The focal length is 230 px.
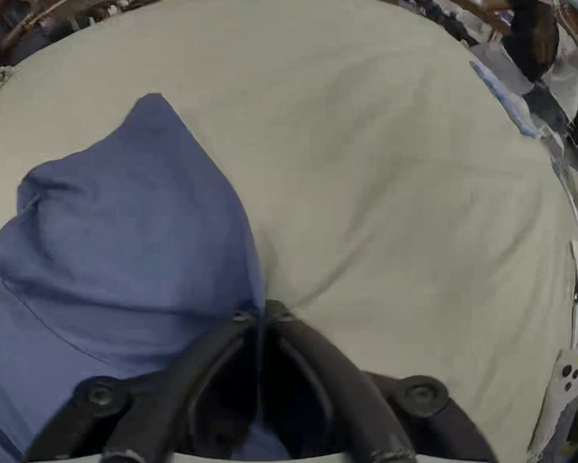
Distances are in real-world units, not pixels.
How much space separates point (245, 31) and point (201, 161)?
0.239 meters

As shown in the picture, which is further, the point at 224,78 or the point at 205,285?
the point at 224,78

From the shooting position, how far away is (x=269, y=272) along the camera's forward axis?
4.42 inches

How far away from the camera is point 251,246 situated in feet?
0.376

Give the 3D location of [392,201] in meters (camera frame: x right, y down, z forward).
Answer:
(0.065, -0.017, 0.133)

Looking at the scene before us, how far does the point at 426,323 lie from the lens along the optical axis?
0.109 meters

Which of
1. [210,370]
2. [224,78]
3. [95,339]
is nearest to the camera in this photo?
[210,370]

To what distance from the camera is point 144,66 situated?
175mm

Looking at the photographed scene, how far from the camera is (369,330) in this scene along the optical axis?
10.6 centimetres

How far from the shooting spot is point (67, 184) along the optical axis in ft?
0.334

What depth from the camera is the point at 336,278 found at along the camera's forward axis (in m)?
0.114

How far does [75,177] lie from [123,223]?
5.9 centimetres

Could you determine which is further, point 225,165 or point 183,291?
point 225,165

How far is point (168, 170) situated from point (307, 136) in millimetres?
93

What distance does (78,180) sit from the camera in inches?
4.04

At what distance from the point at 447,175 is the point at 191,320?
0.652ft

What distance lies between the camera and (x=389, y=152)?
14.8cm

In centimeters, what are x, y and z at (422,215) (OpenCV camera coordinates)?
(8.7, -0.8, 13.2)

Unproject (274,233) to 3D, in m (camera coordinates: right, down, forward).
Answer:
(-0.007, 0.001, 0.119)

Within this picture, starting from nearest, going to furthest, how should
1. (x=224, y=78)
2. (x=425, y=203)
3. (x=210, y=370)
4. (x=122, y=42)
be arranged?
(x=210, y=370) → (x=425, y=203) → (x=224, y=78) → (x=122, y=42)

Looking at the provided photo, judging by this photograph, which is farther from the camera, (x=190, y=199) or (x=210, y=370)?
(x=190, y=199)

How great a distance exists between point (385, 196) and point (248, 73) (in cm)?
16.0

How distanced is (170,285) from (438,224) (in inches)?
6.48
